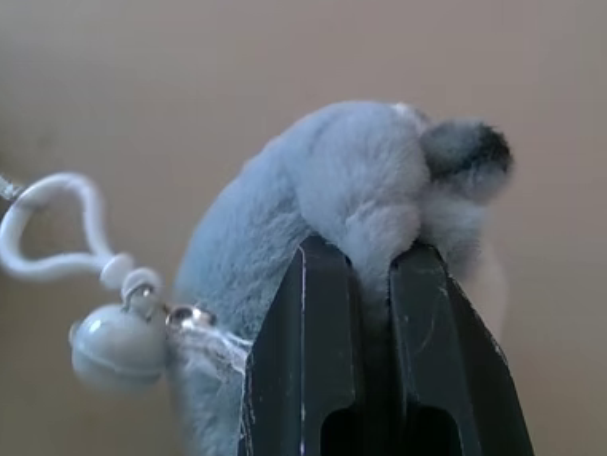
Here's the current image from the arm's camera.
Weighing point (454, 420) against the grey plush charm near (319, 188) for camera distance, the nearer is point (454, 420).
In camera coordinates, point (246, 254) has a depth of 12 cm.
The range from the camera to point (262, 445) is 8 cm.
The distance between the lens and point (450, 386) is 8 cm.
